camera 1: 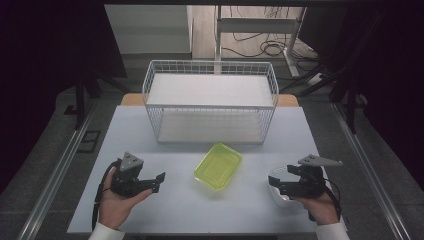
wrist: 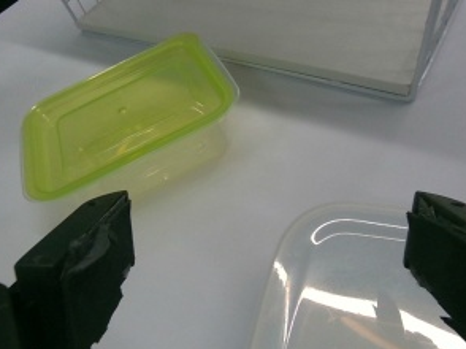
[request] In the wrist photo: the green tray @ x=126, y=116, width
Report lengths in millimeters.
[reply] approx. 102 millimeters
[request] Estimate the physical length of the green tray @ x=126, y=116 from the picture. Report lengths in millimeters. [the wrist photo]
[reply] approx. 158 millimeters
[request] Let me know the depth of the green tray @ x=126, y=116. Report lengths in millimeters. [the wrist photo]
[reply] approx. 297 millimeters
